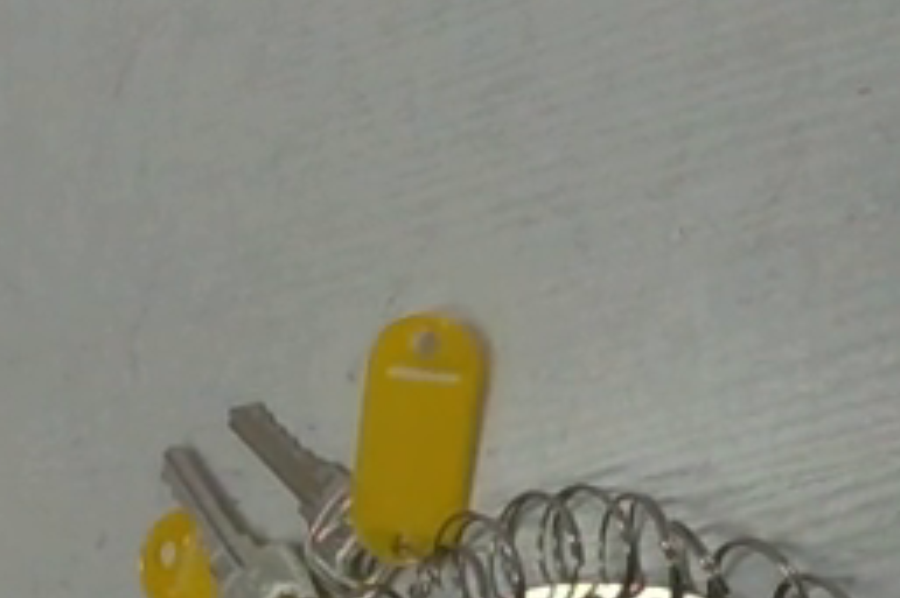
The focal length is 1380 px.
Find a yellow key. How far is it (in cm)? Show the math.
Pixel: (425, 368)
Opposite edges: (403, 558), (435, 312)
Apparent span = sqrt((435 - 403)^2 + (558 - 312)^2) = 248 px
True span: about 4.7 cm
Depth = focal length * true span / apparent span = 1380 * 4.7 / 248 = 26.2 cm
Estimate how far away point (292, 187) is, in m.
0.28
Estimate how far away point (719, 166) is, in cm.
24.7
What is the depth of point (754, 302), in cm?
24.1
